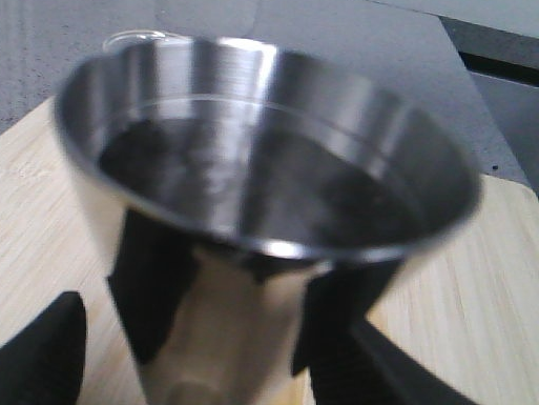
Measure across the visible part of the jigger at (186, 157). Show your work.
Actual size ~ 5.2 cm
Opposite edges: (95, 57), (338, 325)
Apparent size = sqrt((338 - 95)**2 + (325 - 57)**2) = 362 px
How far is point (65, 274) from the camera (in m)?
0.19
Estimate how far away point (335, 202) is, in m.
0.09
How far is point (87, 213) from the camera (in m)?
0.06
